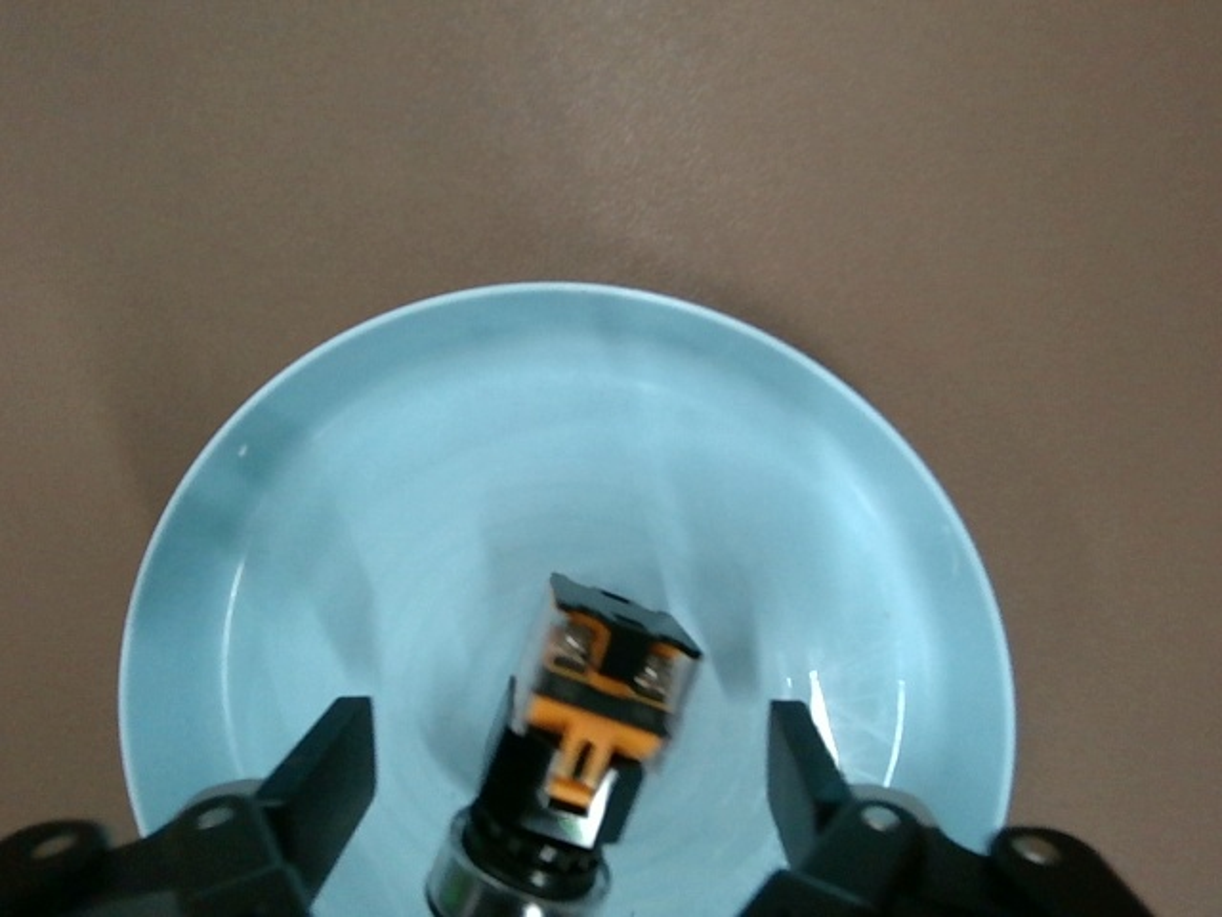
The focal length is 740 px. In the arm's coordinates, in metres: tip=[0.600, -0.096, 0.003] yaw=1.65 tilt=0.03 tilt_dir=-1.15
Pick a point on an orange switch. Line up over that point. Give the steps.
Orange switch: at (592, 709)
Where the gripper would land: (570, 746)
Gap right in the picture ≈ 0.008 m
Gap up in the picture ≈ 0.024 m
Picture right, in the arm's axes = (cos(yaw), sin(yaw)) = (cos(1.65), sin(1.65)) = (-0.079, 0.997)
Picture up, in the arm's axes = (-sin(yaw), cos(yaw)) = (-0.997, -0.079)
Move = gap right * picture right + gap up * picture up = 0.008 * (-0.079, 0.997) + 0.024 * (-0.997, -0.079) = (-0.025, 0.006) m
Target = tip + move = (0.600, -0.096) + (-0.025, 0.006) = (0.575, -0.090) m
Distance to move = sqrt((-0.025)^2 + 0.006^2) = 0.026 m
Lined up already (within 0.02 m)? 0.026 >= 0.02, so no
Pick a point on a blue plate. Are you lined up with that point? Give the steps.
Blue plate: at (573, 423)
Where the gripper would land: (570, 746)
Gap right in the picture ≈ 0.004 m
Gap up in the picture ≈ 0.072 m
Picture right, in the arm's axes = (cos(yaw), sin(yaw)) = (cos(1.65), sin(1.65)) = (-0.079, 0.997)
Picture up, in the arm's axes = (-sin(yaw), cos(yaw)) = (-0.997, -0.079)
Move = gap right * picture right + gap up * picture up = 0.004 * (-0.079, 0.997) + 0.072 * (-0.997, -0.079) = (-0.072, -0.002) m
Target = tip + move = (0.600, -0.096) + (-0.072, -0.002) = (0.528, -0.098) m
Distance to move = sqrt((-0.072)^2 + (-0.002)^2) = 0.072 m
Lined up (within 0.02 m)? 0.072 >= 0.02, so no
